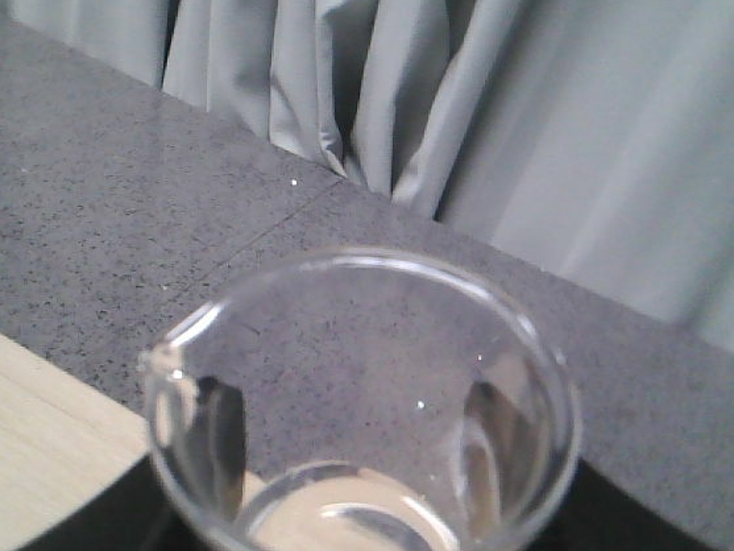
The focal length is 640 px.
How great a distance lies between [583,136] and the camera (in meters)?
0.488

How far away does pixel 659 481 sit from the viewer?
0.358 metres

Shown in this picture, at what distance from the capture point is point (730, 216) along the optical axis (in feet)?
1.510

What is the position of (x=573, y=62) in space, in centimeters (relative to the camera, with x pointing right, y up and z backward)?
(15.2, 15.7, -47.5)

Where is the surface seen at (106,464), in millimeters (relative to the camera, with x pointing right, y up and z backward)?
(-100, -72, -251)

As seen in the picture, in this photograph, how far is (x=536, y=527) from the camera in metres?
0.074

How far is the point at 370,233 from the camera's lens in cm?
49.2

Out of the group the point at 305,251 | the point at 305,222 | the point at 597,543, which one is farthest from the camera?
the point at 305,222

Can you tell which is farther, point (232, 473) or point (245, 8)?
point (245, 8)

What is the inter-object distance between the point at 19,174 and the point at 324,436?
1.283 ft

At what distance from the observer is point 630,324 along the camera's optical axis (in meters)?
0.488

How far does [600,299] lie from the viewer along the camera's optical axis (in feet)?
1.670

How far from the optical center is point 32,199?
16.05 inches

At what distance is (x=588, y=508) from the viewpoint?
0.253 ft

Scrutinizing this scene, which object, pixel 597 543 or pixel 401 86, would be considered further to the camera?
pixel 401 86

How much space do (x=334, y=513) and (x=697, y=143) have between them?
417 mm

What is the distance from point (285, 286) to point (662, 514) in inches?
12.48

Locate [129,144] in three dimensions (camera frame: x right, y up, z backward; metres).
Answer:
(-0.184, 0.102, -0.500)

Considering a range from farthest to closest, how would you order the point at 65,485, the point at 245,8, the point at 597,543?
the point at 245,8, the point at 65,485, the point at 597,543

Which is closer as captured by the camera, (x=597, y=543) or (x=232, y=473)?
(x=597, y=543)

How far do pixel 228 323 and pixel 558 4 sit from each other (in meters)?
0.448

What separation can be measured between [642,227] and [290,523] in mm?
433

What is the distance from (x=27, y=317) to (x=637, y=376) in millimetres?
370
